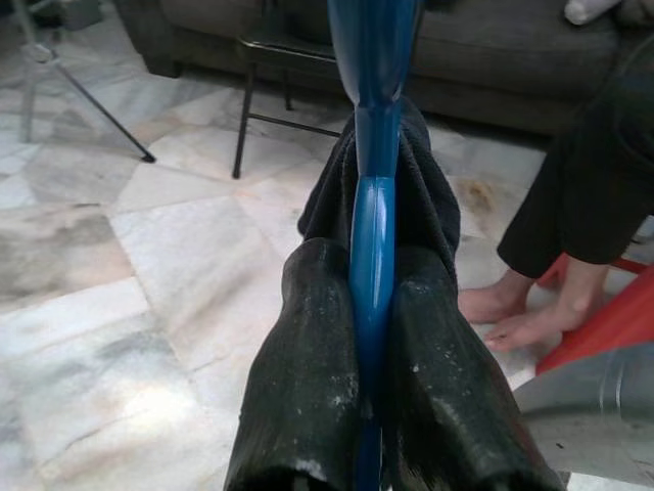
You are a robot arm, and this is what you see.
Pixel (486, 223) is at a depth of 1154 millimeters.
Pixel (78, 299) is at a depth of 891 millimeters.
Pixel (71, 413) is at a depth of 738 millimeters.
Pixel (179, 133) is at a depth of 1315 millimeters.
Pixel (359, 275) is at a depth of 77 millimeters.
